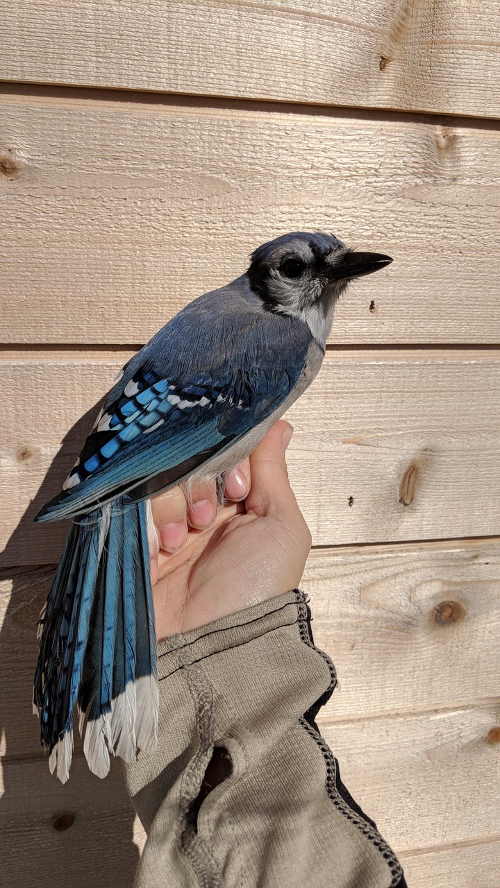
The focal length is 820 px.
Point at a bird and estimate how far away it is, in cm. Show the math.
Position in the image: (157, 454)
Endpoints: (51, 769), (295, 232)
Size in pixels = √((295 − 51)² + (769 − 232)²) = 590 px
True size ≈ 25.0 cm
Depth = focal length × true size ÷ size in pixels = 820 × 25.0 ÷ 590 = 34.7 cm
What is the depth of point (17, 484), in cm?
39.2
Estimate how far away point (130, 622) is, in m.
0.332
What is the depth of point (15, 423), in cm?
38.7
